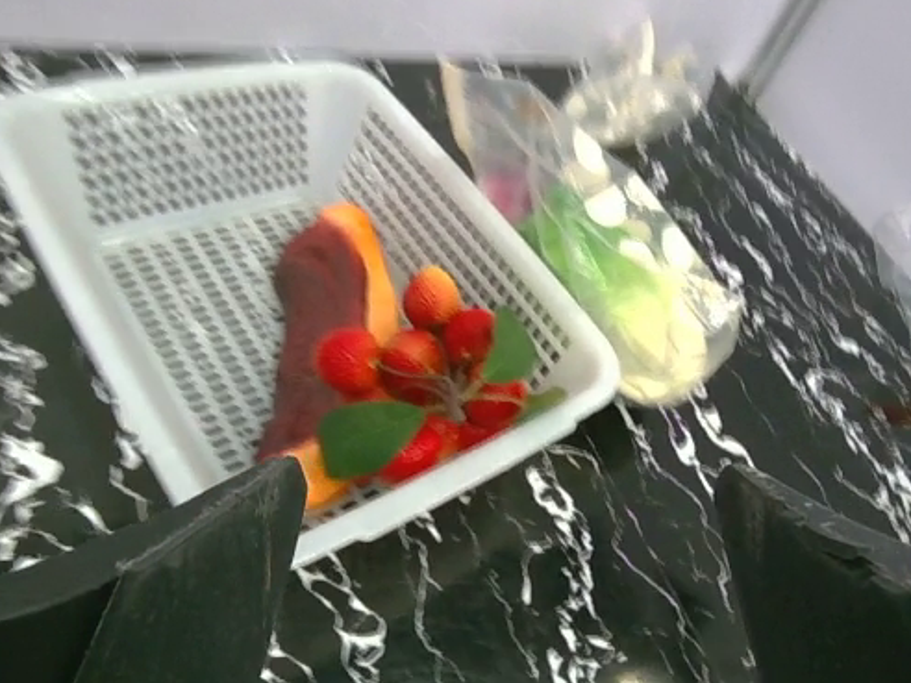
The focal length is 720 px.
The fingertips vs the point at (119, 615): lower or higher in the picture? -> higher
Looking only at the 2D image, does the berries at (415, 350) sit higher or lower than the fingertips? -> higher
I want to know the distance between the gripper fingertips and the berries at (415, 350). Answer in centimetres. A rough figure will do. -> 27 centimetres
